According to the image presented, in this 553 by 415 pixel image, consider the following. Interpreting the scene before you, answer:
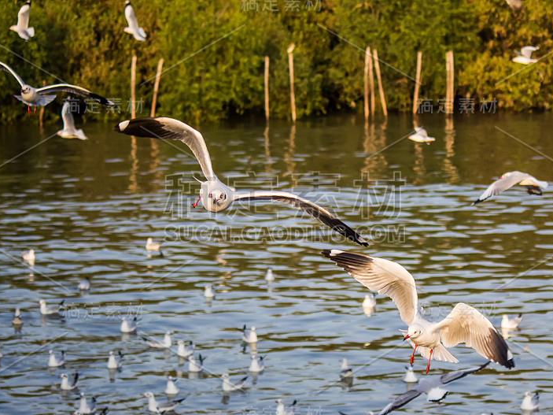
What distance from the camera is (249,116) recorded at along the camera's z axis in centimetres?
7470

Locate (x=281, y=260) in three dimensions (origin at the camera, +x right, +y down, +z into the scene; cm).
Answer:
(13, 149, 2741)

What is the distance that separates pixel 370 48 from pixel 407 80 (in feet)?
12.3

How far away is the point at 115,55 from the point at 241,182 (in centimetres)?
3138

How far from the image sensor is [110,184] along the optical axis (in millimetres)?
41225

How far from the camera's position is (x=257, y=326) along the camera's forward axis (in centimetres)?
2117

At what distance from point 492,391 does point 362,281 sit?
5.16 metres

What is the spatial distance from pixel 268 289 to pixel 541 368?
8.03m

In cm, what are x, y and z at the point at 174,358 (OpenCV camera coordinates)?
(-203, 299, 1920)

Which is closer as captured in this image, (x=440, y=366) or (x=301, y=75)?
(x=440, y=366)

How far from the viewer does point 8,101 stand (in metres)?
65.5

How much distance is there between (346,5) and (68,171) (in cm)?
3452

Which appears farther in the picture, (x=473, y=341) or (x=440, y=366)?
(x=440, y=366)

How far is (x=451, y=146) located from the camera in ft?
173

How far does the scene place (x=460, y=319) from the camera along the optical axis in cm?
1309

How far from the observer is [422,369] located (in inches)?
723

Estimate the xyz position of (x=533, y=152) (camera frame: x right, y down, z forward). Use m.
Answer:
(12.86, -2.75, 48.31)

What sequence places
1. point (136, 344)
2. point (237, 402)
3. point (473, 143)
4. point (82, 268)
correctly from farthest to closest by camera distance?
point (473, 143)
point (82, 268)
point (136, 344)
point (237, 402)

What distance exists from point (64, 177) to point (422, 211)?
1740cm

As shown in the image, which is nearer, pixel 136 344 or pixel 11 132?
pixel 136 344

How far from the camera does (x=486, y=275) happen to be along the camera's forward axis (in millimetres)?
24753

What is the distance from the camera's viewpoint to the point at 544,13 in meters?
69.4

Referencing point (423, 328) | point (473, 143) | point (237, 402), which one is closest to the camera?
point (423, 328)
